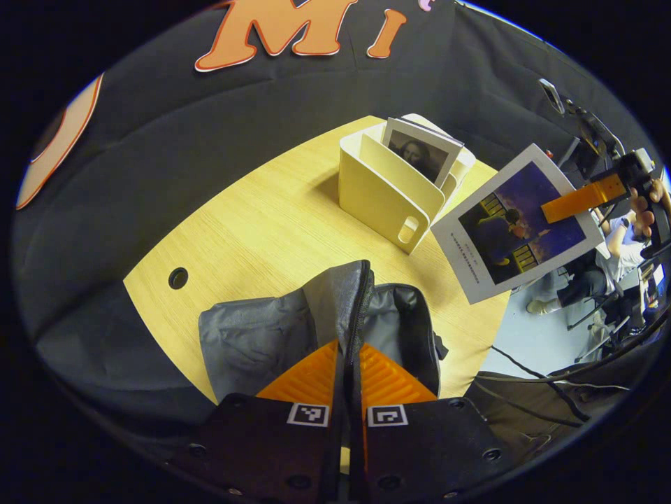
the depth at the portrait cover near column 419, row 150? Write "N/A" for anything that's not in the picture.
approximately 40.7 centimeters

Locate a grey fabric schoolbag with one point. Write "N/A" for anything that's not in the picture.
column 290, row 329

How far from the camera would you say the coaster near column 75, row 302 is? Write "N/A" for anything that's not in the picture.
N/A

Where in the image can you see the pale wooden worktop? Write "N/A" for anything that's not in the picture.
column 262, row 231

Could you check if point column 361, row 195 is closer to the camera than 22 centimeters? Return a boolean.
false

